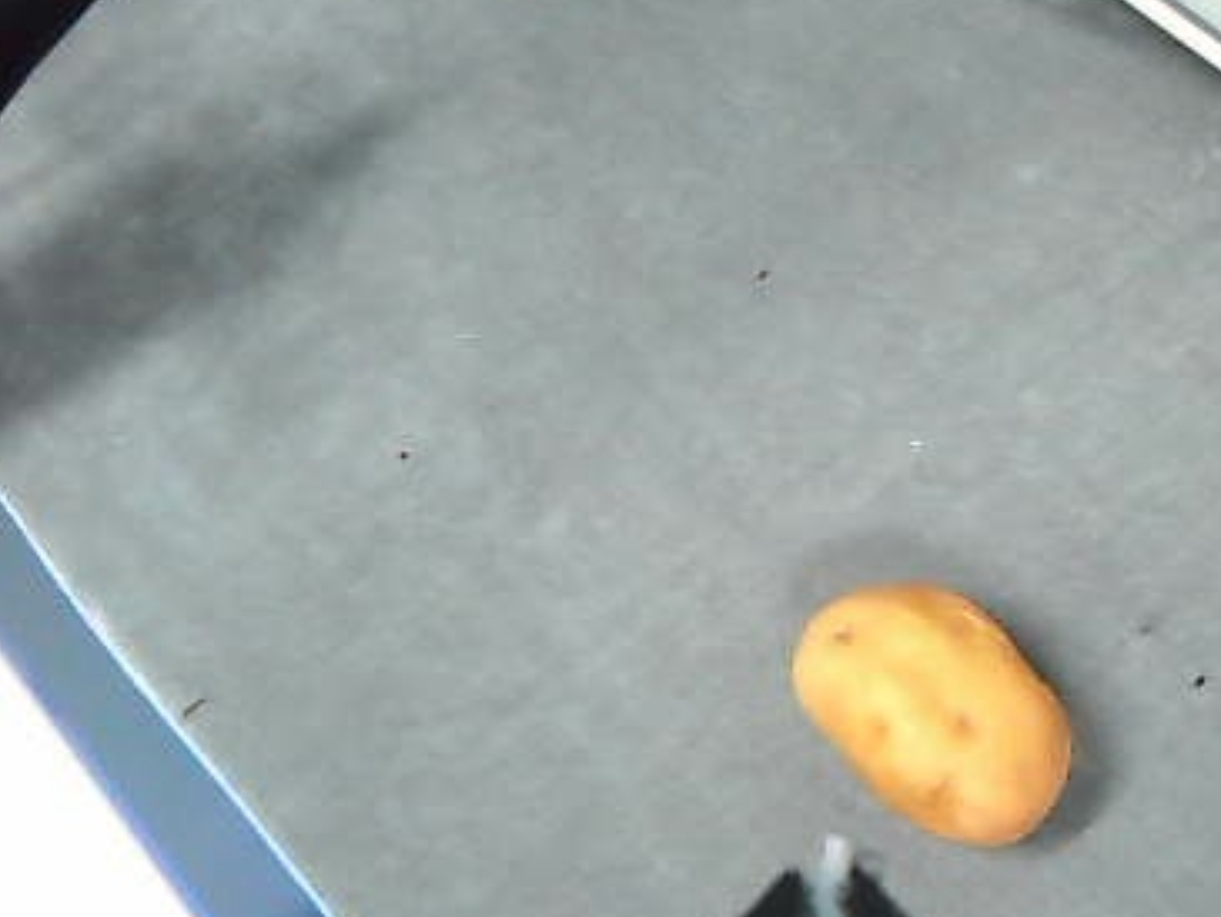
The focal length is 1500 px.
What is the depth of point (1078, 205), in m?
0.555
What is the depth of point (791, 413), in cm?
52.8
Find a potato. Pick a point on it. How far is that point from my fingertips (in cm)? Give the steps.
Where the fingertips would meet: pixel (828, 905), depth ~ 13.4 cm
Potato: pixel (911, 677), depth ~ 43.5 cm
Ahead = object depth - fingertip depth = 43.5 - 13.4 = 30.1 cm
Right of the fingertips ~ 2.4 cm
Down from the fingertips ~ -0.7 cm
Distance = sqrt(ahead**2 + right**2 + down**2) = sqrt(30.1**2 + 2.4**2 + (-0.7)**2) = 30.2 cm
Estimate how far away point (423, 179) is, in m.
0.571
